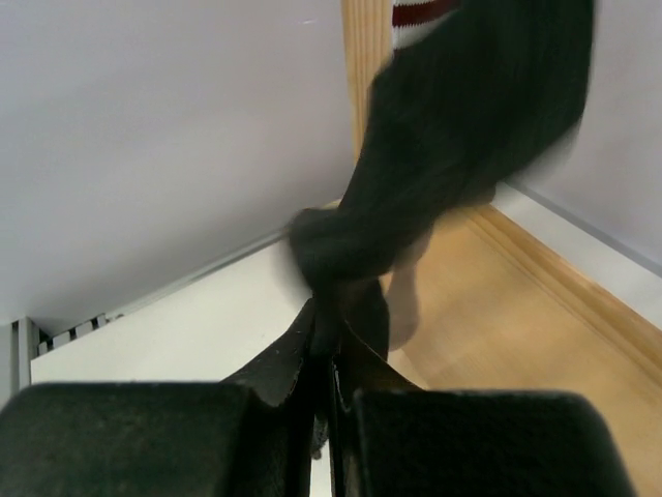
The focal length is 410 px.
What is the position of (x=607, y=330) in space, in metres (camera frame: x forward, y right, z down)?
(0.425, 0.293, 0.083)

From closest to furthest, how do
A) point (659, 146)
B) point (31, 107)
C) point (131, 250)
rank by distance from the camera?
point (31, 107) → point (659, 146) → point (131, 250)

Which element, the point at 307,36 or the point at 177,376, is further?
the point at 307,36

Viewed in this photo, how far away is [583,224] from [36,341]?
77.0 centimetres

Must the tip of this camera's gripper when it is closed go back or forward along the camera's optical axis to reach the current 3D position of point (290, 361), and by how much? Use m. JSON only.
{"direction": "back", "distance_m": 0.058}

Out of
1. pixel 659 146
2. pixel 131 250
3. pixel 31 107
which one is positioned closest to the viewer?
pixel 31 107

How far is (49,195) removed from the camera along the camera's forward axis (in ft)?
1.544

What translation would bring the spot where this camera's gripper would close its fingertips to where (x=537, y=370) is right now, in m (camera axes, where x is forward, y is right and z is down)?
(0.269, 0.218, 0.103)

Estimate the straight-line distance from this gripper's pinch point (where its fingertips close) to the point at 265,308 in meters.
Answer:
0.381

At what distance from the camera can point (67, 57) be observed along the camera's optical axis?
0.405 m

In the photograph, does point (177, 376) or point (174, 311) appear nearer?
point (177, 376)

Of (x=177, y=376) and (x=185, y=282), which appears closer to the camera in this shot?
(x=177, y=376)

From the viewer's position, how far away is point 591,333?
43.9 cm

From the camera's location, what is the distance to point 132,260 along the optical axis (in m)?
0.577

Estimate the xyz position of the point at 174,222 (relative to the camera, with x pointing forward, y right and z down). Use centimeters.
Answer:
(57.6, -22.3, -4.3)

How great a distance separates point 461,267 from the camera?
20.55 inches

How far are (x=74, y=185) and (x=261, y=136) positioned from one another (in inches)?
9.54

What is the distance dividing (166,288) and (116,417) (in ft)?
2.025

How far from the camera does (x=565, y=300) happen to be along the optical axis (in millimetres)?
463

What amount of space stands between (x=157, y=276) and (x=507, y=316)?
1.608 ft

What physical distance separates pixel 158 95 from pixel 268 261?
249 millimetres

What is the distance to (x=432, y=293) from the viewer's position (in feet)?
1.639

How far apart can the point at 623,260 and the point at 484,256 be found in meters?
0.172

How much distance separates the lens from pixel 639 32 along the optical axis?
0.427 m

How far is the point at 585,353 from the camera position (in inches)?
16.71

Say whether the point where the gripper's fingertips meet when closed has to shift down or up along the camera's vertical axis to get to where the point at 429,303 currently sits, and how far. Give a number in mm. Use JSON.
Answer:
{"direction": "down", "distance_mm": 42}

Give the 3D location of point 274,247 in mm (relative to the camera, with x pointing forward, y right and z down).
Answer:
(593, -82, -6)
